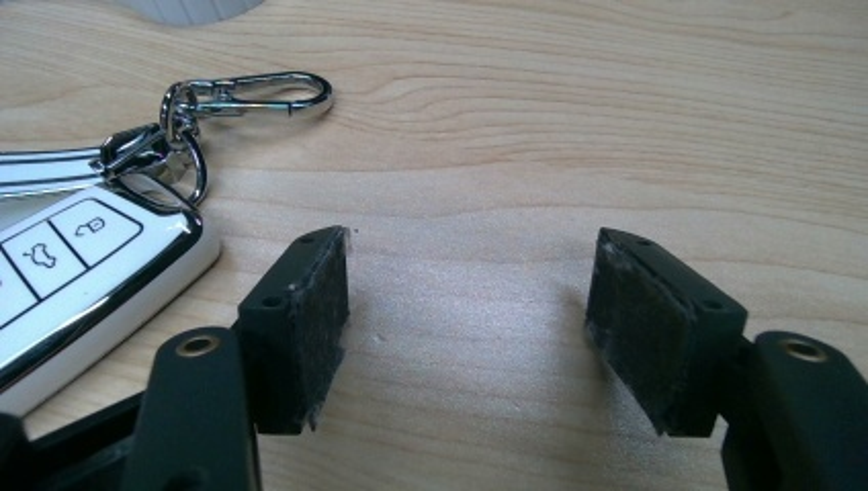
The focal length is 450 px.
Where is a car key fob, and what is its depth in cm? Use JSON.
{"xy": [101, 256], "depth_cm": 9.6}
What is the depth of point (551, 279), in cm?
11.2
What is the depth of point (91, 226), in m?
0.100
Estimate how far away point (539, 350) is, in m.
0.103
